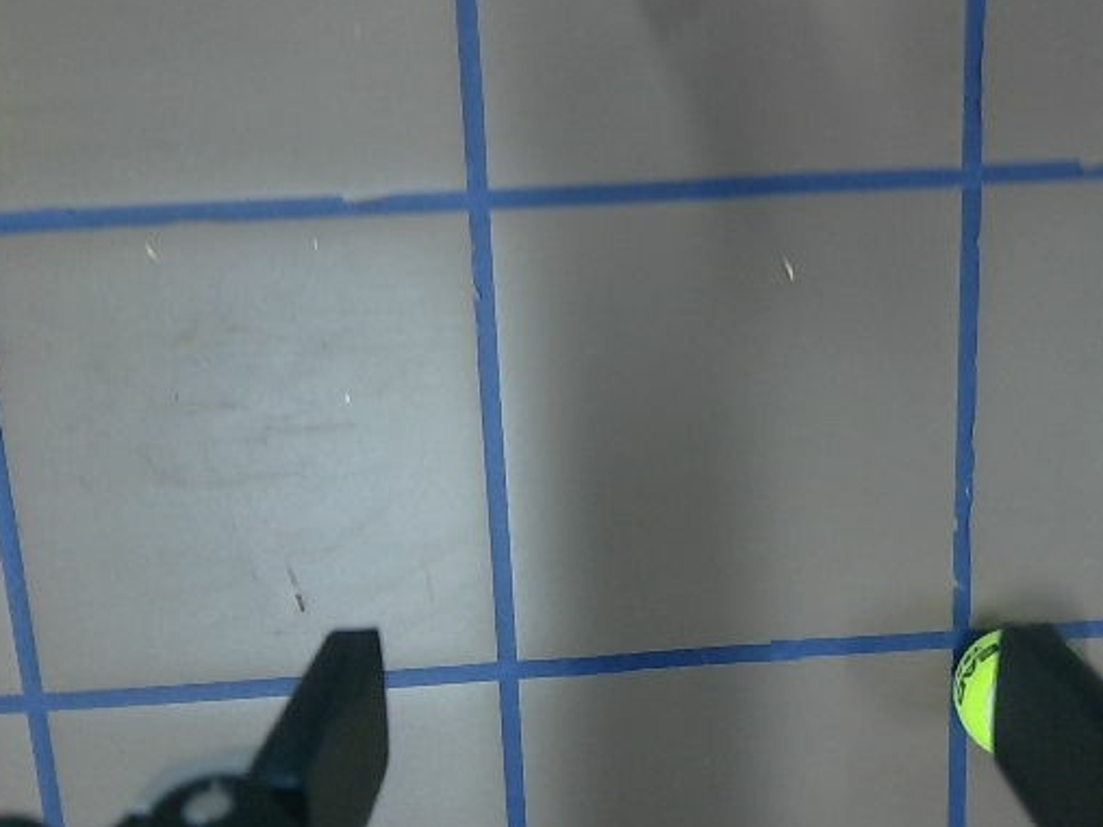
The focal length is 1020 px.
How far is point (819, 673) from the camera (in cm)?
53.7
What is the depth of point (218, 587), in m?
0.51
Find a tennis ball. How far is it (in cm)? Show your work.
Pixel: (975, 676)
Edge pixels: (971, 737), (979, 638)
Size in the image = sqrt((979 - 971)^2 + (737 - 638)^2) = 99 px
Real size ≈ 4.9 cm
Depth = focal length * real size / size in the image = 1020 * 4.9 / 99 = 50.5 cm
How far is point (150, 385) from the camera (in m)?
0.49
